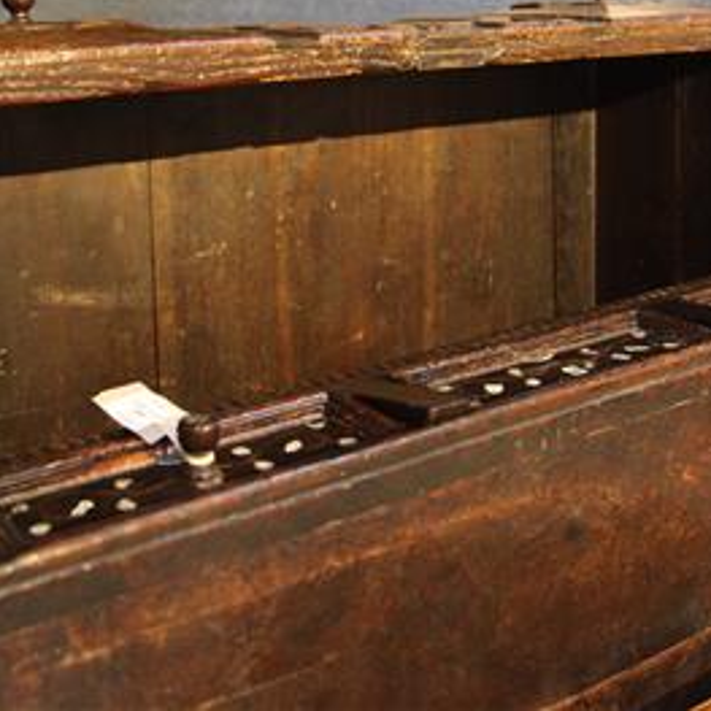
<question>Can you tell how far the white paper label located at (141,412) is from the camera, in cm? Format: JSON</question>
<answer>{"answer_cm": 148.8}</answer>
